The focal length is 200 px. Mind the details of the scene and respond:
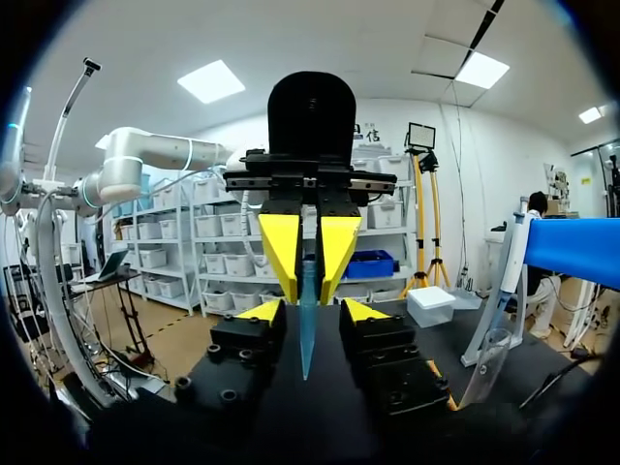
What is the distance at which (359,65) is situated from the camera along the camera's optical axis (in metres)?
1.590

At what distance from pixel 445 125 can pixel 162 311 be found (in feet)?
14.959

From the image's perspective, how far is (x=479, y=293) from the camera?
6.194ft

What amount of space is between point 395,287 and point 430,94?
248.4 centimetres

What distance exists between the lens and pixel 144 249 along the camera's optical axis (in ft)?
8.421

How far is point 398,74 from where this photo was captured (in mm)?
1658

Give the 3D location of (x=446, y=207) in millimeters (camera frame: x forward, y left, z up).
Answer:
(2102, -1603, 221)

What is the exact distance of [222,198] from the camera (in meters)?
1.996

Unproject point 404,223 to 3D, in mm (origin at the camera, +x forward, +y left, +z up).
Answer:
(2039, -968, 29)

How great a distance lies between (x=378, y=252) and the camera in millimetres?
2122

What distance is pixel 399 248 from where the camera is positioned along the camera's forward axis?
2198mm

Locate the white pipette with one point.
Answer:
(511, 263)

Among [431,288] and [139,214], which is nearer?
[431,288]

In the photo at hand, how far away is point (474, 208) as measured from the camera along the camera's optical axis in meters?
2.042

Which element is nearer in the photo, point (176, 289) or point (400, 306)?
point (400, 306)

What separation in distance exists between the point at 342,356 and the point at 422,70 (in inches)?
99.97

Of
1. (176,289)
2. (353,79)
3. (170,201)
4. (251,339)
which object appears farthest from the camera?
(176,289)

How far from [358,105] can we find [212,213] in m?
2.383
